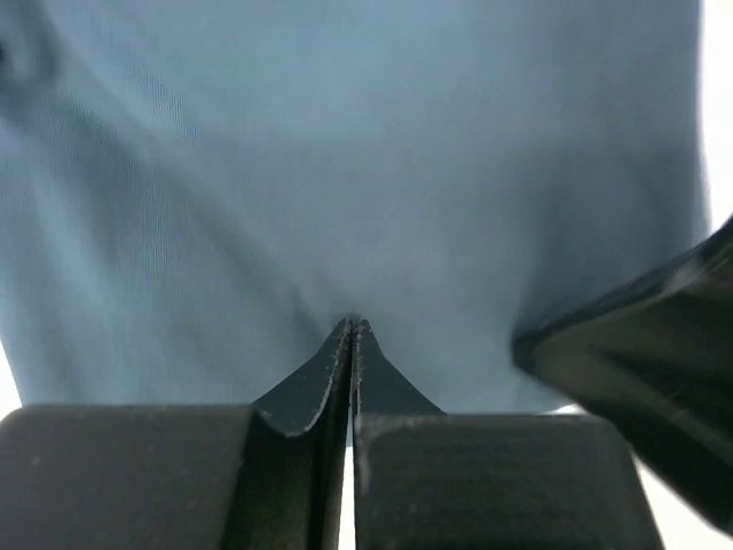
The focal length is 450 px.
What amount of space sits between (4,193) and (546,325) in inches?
7.27

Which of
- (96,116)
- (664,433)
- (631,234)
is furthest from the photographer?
(631,234)

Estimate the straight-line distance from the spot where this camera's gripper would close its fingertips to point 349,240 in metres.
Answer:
0.038

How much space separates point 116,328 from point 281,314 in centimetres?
5.6

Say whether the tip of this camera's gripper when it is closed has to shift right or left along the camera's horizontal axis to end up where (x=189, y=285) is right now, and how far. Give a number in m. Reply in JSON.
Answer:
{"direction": "left", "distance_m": 0.054}

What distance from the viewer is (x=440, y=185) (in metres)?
0.152

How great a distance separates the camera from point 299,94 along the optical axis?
0.145m

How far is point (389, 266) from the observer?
0.509ft

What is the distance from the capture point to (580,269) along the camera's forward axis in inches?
6.37

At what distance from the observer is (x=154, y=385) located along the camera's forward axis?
0.510 ft

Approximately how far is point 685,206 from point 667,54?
5.4cm

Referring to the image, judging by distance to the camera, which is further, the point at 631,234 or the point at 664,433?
the point at 631,234

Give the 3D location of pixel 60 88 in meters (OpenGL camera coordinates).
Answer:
(-0.098, 0.059, -0.138)

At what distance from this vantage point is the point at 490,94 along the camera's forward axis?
0.492ft

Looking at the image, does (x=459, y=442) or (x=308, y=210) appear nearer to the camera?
(x=459, y=442)

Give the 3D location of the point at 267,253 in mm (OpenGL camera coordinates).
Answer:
(-36, 8, -151)

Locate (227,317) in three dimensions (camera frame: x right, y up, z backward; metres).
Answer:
(-0.051, -0.014, -0.154)

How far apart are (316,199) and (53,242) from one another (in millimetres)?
87

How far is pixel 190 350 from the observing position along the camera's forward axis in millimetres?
155

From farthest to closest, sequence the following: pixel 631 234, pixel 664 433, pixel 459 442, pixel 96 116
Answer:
pixel 631 234 > pixel 96 116 > pixel 664 433 > pixel 459 442

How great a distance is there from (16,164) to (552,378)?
187 mm

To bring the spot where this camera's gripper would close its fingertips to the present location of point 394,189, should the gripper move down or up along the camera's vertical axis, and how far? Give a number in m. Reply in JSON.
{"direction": "up", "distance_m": 0.055}

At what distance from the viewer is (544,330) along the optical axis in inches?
6.03

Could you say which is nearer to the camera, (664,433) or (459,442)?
(459,442)

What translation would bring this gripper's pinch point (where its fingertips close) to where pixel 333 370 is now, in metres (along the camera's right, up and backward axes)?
(-0.001, 0.003, 0.046)

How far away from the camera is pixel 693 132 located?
16.0 cm
